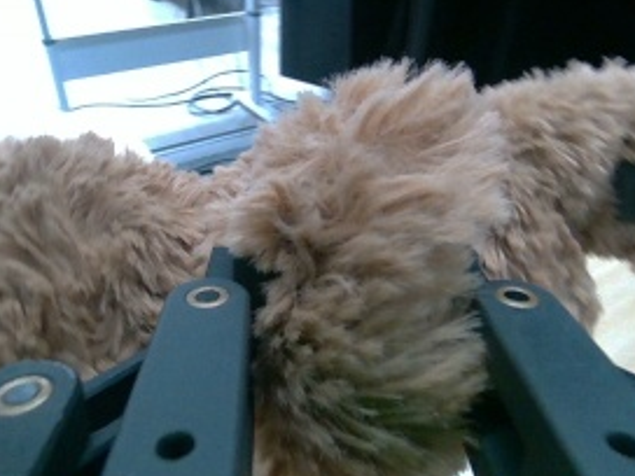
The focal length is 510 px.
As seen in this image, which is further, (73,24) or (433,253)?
(73,24)

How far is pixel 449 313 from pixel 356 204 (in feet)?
0.071

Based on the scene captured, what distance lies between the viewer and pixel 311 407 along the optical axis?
0.253ft

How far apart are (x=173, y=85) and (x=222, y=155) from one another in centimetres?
56.8

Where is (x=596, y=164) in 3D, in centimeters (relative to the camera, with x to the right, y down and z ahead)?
(9.6, -2.5, 17.6)

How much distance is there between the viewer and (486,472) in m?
0.068

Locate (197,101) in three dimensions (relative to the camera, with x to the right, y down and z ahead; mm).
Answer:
(-525, -595, 2181)

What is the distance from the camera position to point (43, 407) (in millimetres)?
55

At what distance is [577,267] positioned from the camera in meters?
0.177

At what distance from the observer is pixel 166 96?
2.205 meters

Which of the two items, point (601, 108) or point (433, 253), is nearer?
point (433, 253)

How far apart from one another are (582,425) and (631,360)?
35.8 centimetres

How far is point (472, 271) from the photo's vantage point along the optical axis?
0.078 meters

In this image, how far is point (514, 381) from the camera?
0.063m

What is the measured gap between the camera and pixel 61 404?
0.056 metres

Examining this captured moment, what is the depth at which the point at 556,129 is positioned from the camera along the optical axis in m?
0.180

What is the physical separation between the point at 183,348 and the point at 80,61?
6.448ft

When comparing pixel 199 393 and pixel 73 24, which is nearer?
pixel 199 393

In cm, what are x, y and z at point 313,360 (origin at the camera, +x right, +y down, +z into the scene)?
(-0.1, 1.8, 7.6)

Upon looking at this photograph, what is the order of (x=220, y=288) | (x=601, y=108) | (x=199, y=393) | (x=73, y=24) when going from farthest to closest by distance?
(x=73, y=24), (x=601, y=108), (x=220, y=288), (x=199, y=393)

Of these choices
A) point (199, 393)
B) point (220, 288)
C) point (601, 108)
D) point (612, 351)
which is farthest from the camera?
point (612, 351)

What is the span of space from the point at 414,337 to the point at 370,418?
1.4 cm
